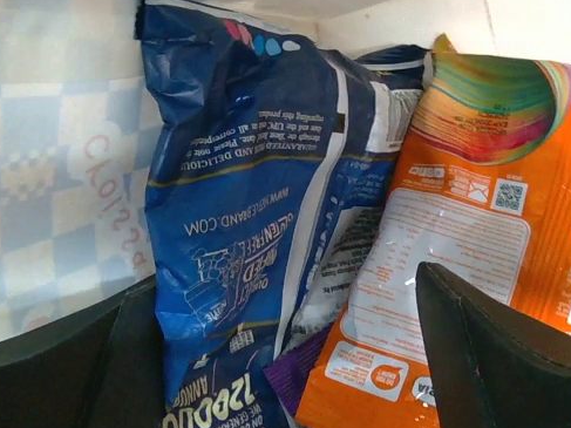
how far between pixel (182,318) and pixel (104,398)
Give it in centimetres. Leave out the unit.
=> 2.5
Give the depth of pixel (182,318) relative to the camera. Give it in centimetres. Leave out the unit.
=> 11.3
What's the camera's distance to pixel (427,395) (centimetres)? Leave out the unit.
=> 15.2
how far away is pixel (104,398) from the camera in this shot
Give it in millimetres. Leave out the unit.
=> 92
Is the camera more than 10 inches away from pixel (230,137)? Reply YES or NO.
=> NO
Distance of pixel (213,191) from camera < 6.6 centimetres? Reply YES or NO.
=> NO
